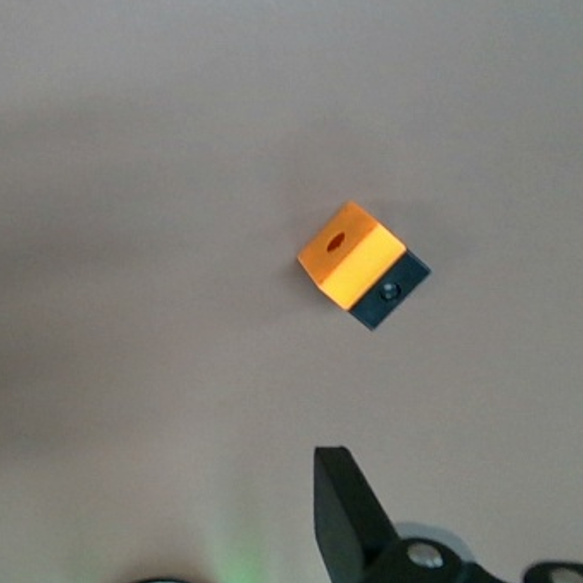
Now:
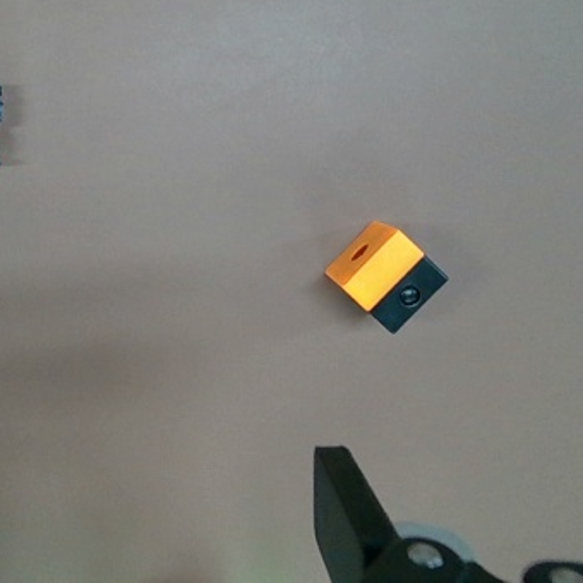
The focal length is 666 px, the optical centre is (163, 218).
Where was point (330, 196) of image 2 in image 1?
[301, 177]
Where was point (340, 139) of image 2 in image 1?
[312, 114]
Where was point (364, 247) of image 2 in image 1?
[340, 236]
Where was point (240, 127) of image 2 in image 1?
[200, 106]
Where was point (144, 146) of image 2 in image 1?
[92, 133]
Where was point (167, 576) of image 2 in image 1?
[145, 558]
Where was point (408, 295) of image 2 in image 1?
[389, 291]
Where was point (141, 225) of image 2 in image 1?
[94, 220]
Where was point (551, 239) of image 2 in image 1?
[536, 209]
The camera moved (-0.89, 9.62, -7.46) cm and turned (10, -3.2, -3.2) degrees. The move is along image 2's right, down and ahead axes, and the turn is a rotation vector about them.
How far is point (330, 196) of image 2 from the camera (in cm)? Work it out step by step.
Same point in image 1: (301, 177)
Lens distortion: small
With the camera's turn undone = (301, 177) rotated by (-10, 3.2, 3.2) degrees = (340, 303)
Shift in y = 303 - 196 = 107 px
Pixels from centre = 303 - 218 = 85 px
Depth = (focal length × move down - pixels from centre × move ahead) / shift = (666 × 9.62 - 85 × (-7.46)) / 107 = (6406.92 - (-634.1)) / 107 = 7041.02 / 107 = 65.8 cm
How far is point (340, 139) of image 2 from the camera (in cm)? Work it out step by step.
Same point in image 1: (312, 114)
Lens distortion: small
With the camera's turn undone = (312, 114) rotated by (-10, 3.2, 3.2) degrees = (352, 240)
Shift in y = 240 - 139 = 101 px
Pixels from centre = 240 - 218 = 22 px
Depth = (focal length × move down - pixels from centre × move ahead) / shift = (666 × 9.62 - 22 × (-7.46)) / 101 = (6406.92 - (-164.12)) / 101 = 6571.04 / 101 = 65.1 cm
